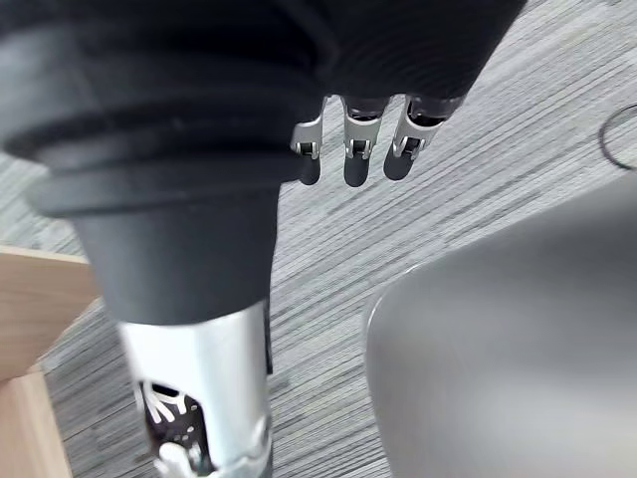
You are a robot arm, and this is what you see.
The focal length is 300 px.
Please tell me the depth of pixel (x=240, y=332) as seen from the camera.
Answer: 5.4cm.
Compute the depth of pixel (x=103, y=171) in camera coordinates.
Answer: 4.2cm.
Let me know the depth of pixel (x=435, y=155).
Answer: 57.5cm.
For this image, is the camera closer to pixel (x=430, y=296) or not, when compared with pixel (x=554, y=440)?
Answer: No.
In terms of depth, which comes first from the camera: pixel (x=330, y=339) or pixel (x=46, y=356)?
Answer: Pixel (x=330, y=339).
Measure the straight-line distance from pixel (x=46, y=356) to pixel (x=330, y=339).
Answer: 81.4cm.
